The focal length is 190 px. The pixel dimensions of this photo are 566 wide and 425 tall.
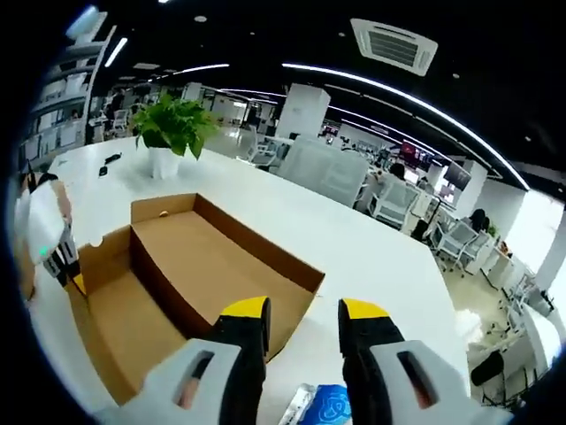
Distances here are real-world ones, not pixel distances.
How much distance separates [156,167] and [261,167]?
215.4 centimetres

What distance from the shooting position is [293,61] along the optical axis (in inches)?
112.80

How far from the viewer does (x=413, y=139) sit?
4.044 meters

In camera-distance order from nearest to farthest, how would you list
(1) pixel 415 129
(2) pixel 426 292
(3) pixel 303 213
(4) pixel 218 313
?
(4) pixel 218 313, (2) pixel 426 292, (3) pixel 303 213, (1) pixel 415 129

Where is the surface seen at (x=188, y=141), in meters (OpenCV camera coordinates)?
(-0.392, -0.269, 0.550)

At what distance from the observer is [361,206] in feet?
8.683

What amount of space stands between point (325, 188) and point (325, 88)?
15.586 feet

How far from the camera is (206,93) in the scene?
424.2 cm

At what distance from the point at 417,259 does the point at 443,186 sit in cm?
292.1

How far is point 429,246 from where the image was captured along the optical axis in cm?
246.7

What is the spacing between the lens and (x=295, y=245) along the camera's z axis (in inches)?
19.15

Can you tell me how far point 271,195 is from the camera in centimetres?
74.1

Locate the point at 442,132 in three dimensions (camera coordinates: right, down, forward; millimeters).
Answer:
(3587, -2069, 3224)

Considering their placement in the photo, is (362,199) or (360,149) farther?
(360,149)

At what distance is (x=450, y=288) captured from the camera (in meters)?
1.828

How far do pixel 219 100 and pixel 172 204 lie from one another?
566.4 centimetres

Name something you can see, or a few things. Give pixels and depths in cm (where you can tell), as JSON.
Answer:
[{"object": "small blue-and-white packet", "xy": [327, 406]}, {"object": "green potted plant", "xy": [172, 133], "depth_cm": 48.6}, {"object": "open brown cardboard shoe box", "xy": [203, 266], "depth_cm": 22.8}]

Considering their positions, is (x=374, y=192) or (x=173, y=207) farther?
(x=374, y=192)
